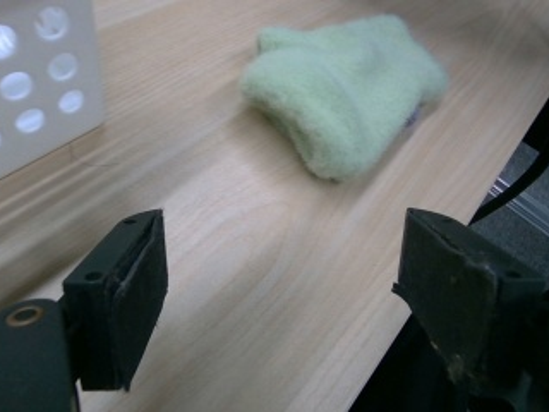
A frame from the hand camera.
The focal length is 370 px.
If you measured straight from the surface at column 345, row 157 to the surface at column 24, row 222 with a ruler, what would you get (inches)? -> 4.7in
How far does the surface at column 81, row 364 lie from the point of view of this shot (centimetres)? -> 6.4cm
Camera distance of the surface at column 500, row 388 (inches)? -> 2.6in
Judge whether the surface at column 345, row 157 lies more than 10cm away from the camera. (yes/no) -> yes
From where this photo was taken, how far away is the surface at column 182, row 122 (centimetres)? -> 16.2cm
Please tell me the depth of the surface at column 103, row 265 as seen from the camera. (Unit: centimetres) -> 6.8cm
